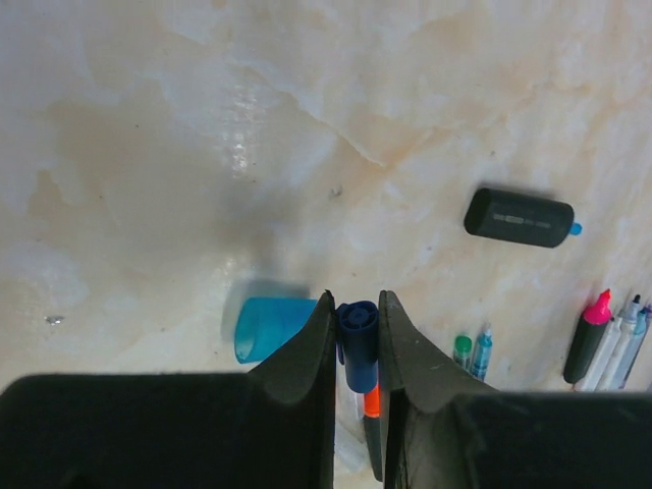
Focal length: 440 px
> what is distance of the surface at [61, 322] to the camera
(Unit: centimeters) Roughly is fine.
14 cm
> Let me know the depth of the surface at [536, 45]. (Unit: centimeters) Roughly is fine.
19 cm
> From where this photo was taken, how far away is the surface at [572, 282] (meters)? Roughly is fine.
0.31 m
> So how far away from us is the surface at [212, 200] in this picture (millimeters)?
148 mm
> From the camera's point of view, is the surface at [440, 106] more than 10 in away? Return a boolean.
false
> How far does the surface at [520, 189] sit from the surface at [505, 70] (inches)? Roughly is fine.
3 in
